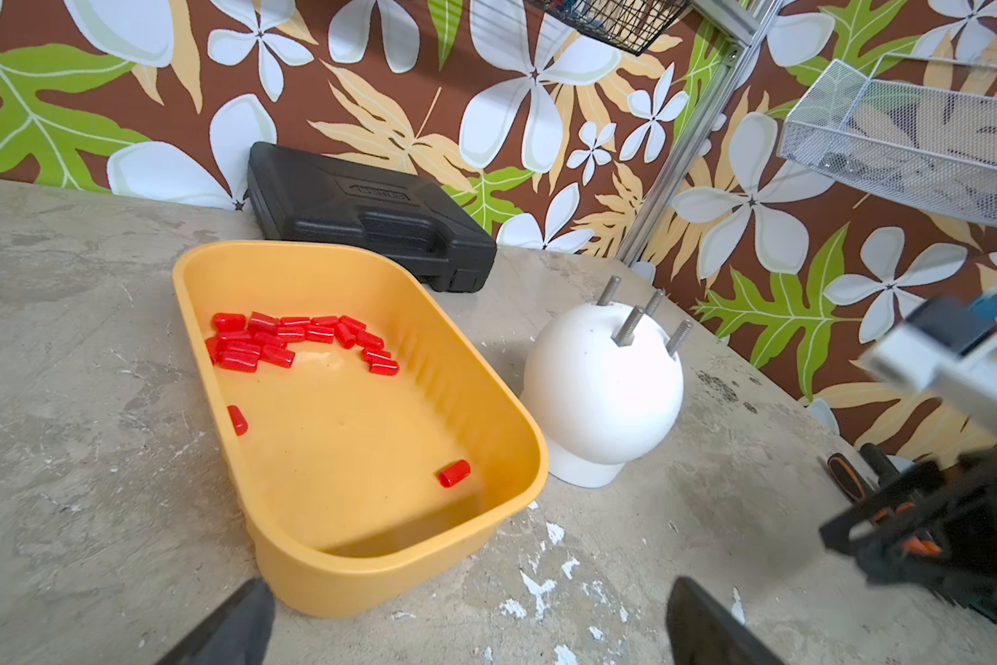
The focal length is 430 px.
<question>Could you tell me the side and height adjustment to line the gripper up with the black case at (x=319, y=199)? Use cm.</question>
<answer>Left: 14.5 centimeters / up: 3.1 centimeters</answer>
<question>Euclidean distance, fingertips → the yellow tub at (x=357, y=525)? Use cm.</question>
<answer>16.6 centimeters</answer>
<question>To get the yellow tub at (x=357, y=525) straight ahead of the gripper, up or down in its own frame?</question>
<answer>Down</answer>
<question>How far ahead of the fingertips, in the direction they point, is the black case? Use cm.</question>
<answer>36.1 centimeters</answer>
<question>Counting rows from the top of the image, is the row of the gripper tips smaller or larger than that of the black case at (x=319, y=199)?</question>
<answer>Larger</answer>
